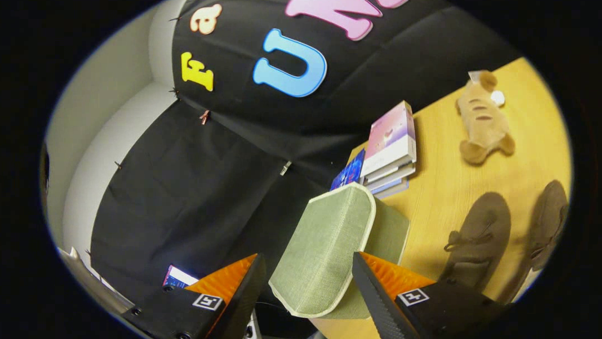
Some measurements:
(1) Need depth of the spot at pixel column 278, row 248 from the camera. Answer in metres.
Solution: 0.975 metres
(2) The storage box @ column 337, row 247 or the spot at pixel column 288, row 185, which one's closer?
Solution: the storage box @ column 337, row 247
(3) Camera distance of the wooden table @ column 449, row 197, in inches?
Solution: 10.3 inches
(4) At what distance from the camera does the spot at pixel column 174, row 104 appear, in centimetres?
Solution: 135.5 centimetres
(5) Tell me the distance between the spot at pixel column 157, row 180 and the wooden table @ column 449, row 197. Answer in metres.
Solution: 1.499 metres
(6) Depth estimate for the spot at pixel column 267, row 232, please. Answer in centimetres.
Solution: 100.8 centimetres
